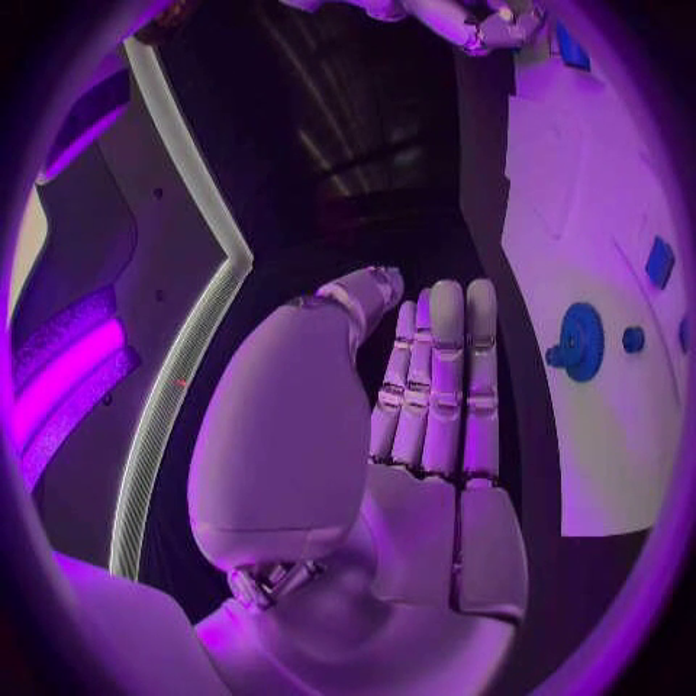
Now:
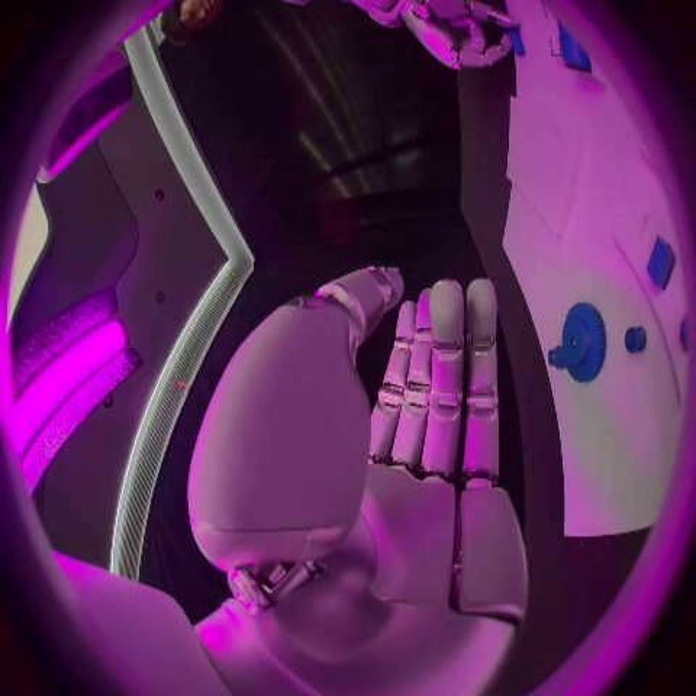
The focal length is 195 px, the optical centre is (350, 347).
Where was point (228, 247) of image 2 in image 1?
[227, 246]
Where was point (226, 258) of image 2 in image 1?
[226, 257]
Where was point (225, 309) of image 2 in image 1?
[224, 308]
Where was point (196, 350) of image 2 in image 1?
[195, 348]
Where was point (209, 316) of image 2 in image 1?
[208, 315]
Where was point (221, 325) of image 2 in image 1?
[220, 324]
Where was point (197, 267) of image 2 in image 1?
[197, 266]
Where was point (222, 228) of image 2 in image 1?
[221, 227]
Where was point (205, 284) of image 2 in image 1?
[204, 283]
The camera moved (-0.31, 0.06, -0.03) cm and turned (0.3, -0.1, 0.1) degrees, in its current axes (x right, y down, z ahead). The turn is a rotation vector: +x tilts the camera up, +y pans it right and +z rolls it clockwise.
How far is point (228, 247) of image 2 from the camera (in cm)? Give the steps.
Match in image 1: (227, 246)
Lens distortion: too large to triangulate
Estimated depth ~ 132.4 cm
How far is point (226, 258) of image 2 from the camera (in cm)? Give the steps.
Match in image 1: (226, 257)
Lens distortion: too large to triangulate
Estimated depth ~ 132.9 cm
